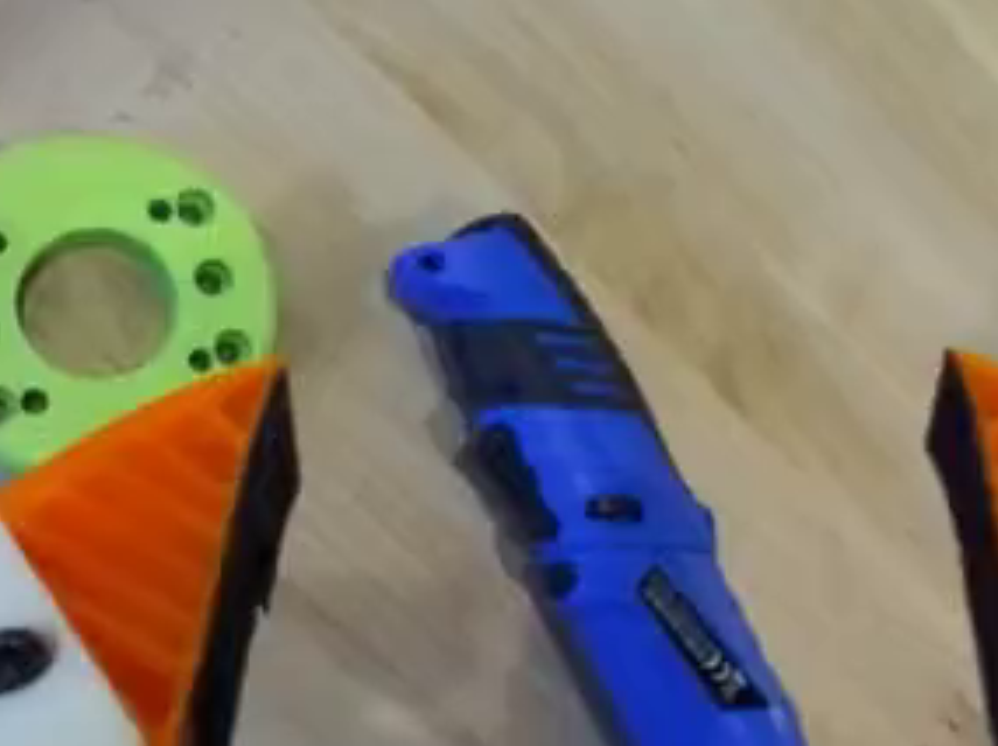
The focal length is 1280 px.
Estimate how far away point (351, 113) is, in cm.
37.7
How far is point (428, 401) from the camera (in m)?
0.372
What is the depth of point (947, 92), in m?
0.486
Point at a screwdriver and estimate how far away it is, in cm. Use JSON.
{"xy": [607, 534], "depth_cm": 33.9}
